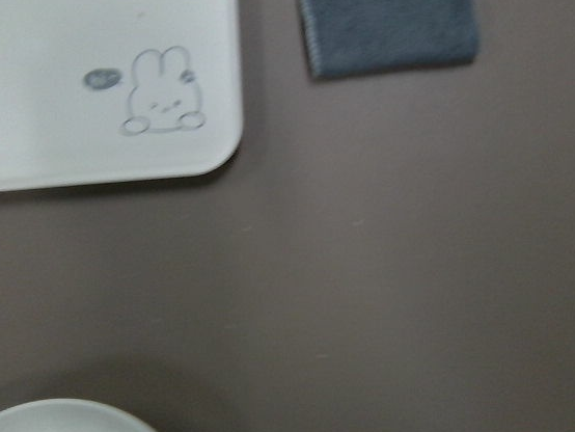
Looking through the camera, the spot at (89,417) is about 328 millimetres away.
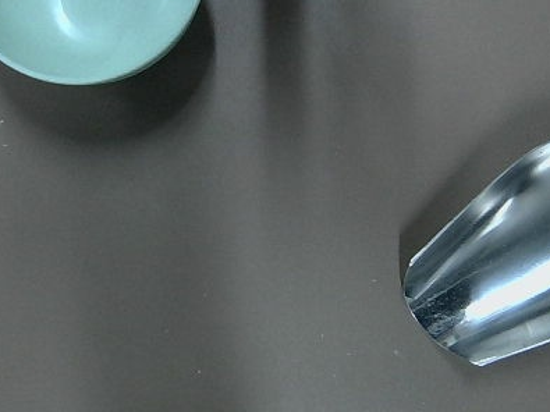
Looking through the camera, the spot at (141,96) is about 379 millimetres away.
